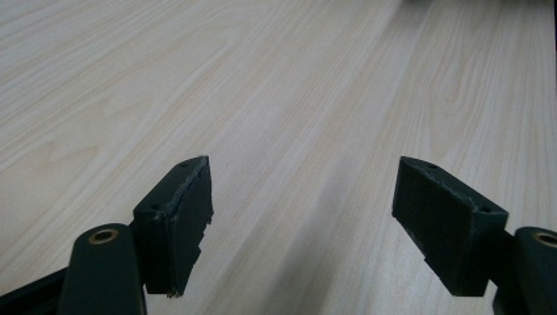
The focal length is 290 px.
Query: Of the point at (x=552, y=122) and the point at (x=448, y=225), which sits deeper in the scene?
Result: the point at (x=552, y=122)
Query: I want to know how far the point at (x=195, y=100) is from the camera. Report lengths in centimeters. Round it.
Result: ~18 centimetres
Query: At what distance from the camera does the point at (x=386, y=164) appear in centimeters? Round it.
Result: ~16 centimetres
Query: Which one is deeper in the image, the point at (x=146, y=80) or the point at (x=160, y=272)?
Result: the point at (x=146, y=80)
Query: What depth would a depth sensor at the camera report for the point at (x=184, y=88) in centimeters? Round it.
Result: ~18 centimetres
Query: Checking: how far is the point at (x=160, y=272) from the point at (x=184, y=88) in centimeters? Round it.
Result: ~14 centimetres
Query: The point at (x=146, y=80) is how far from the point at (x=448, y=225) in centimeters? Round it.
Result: ~18 centimetres
